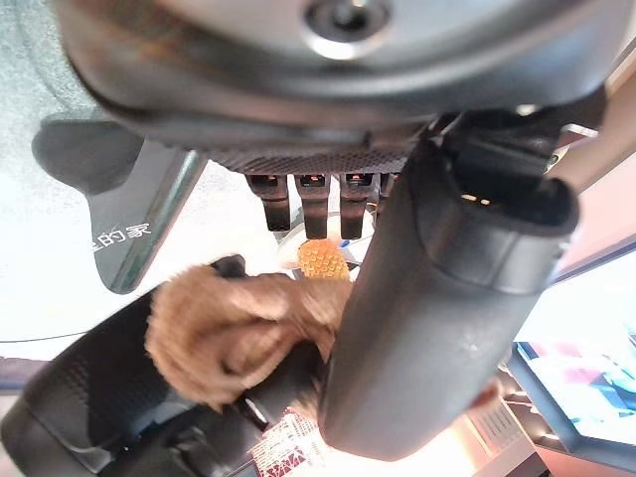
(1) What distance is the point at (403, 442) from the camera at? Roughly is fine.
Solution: 10cm
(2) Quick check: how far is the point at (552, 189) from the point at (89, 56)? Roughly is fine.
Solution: 9cm
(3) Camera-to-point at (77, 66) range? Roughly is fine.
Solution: 6cm
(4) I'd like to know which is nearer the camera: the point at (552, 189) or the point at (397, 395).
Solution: the point at (552, 189)
